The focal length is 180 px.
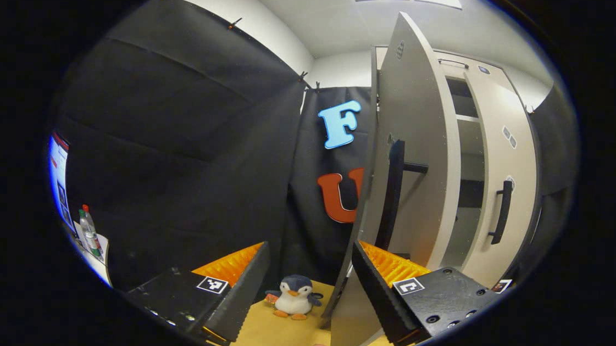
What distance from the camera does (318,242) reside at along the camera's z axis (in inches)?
40.46

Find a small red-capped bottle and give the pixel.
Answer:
[90,232]

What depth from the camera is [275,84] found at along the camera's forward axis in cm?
92.2

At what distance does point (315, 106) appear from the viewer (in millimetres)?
1272

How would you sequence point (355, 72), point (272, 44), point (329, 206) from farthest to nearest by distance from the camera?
point (355, 72) > point (272, 44) > point (329, 206)

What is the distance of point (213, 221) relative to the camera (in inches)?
26.72

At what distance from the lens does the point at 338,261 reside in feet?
3.15

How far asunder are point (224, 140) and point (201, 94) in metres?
0.25

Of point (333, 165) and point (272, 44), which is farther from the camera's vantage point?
point (272, 44)

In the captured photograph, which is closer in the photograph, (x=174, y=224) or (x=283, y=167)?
(x=174, y=224)

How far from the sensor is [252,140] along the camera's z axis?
84.7cm

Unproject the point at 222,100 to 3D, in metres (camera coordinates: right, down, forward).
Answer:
(-0.368, -0.340, 0.631)

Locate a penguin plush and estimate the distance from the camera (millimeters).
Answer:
(295,297), 448 millimeters

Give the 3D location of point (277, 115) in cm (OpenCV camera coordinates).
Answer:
(-18.8, -38.7, 100.5)

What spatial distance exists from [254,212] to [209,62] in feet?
2.73

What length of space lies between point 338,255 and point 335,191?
0.45m

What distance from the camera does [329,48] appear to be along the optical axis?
1888mm

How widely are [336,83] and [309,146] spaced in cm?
134.2

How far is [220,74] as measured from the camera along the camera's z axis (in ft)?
1.86
